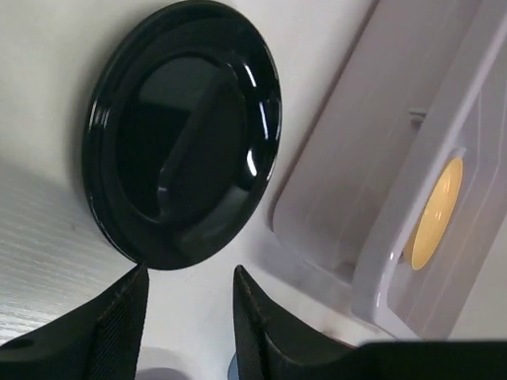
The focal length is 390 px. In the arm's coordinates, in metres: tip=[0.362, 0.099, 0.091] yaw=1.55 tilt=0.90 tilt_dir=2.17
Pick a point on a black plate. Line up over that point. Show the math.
Black plate: at (180, 142)
Going straight down, the gripper lands at: (96, 223)
Offset right in the image ≈ 0.059 m
Offset up in the image ≈ 0.031 m
Image right, in the arm's axes = (cos(yaw), sin(yaw)) = (cos(1.55), sin(1.55)) = (0.021, 1.000)
Image up, in the arm's axes = (-sin(yaw), cos(yaw)) = (-1.000, 0.021)
Move = offset right × image right + offset up × image up = 0.059 × (0.021, 1.000) + 0.031 × (-1.000, 0.021) = (-0.030, 0.060) m
Target = tip + move = (0.362, 0.099) + (-0.030, 0.060) = (0.332, 0.159) m
Length of the move = √((-0.030)² + 0.060²) = 0.067 m
Lined up before the move (within 0.02 m)? 0.067 ≥ 0.02, so no
